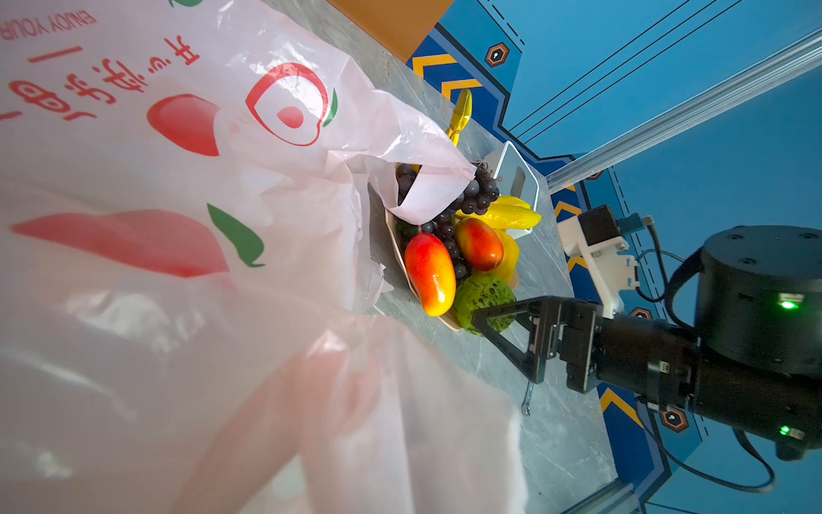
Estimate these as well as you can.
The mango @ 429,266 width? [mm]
Just about 45mm.
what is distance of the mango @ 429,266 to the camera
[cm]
It's about 29.4cm away.
